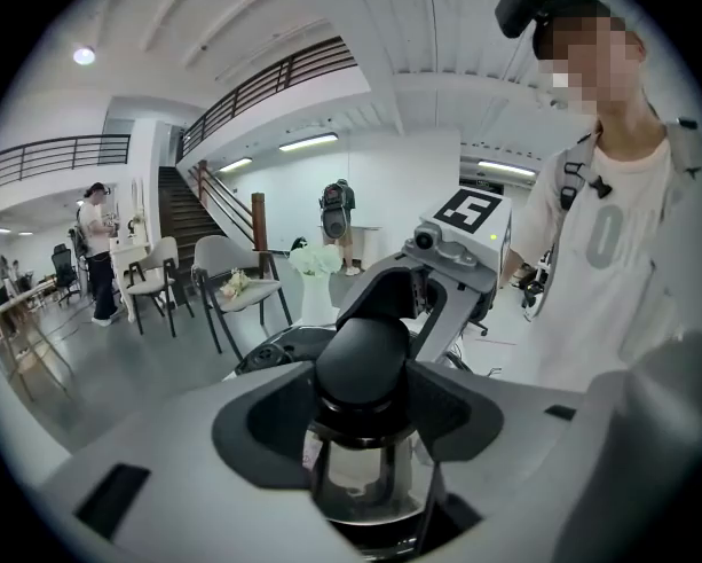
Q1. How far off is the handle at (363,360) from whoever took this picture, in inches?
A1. 4.2

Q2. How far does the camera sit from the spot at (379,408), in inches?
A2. 3.3

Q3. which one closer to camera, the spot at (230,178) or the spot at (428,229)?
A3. spot at (428,229)

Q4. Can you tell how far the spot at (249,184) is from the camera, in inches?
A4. 148.8

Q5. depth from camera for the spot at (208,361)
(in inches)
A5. 38.9

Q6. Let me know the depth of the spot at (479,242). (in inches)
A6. 4.8

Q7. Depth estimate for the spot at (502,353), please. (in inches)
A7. 54.1

